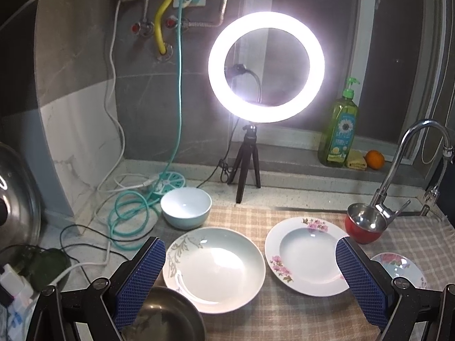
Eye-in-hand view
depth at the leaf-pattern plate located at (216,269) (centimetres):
36.3
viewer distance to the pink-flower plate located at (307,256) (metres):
0.411
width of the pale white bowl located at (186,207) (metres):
0.106
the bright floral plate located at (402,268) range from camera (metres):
0.359
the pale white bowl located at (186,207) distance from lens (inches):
18.1
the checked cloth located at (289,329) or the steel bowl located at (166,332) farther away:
checked cloth
